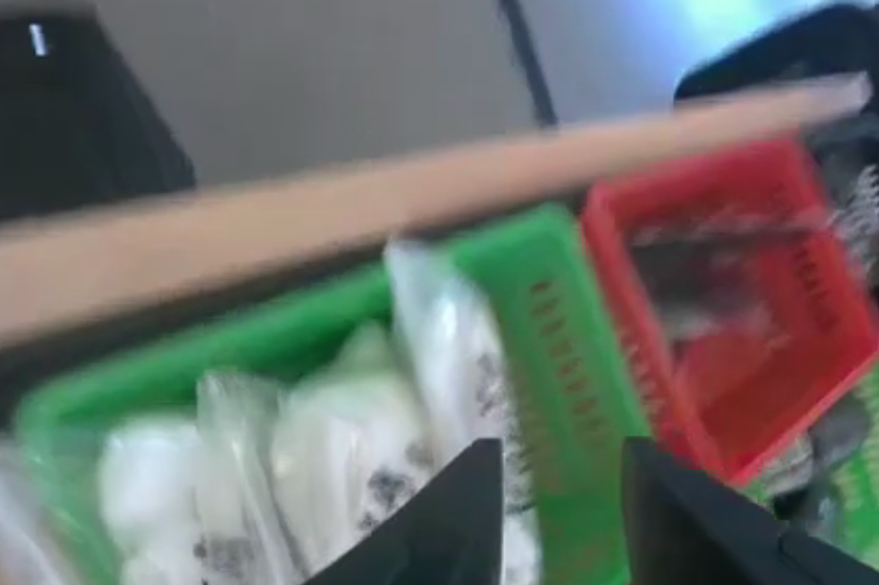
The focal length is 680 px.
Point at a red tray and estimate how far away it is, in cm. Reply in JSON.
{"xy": [737, 198], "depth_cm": 32.2}
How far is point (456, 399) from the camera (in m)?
0.166
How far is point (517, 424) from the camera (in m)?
0.251
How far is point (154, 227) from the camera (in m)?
0.187
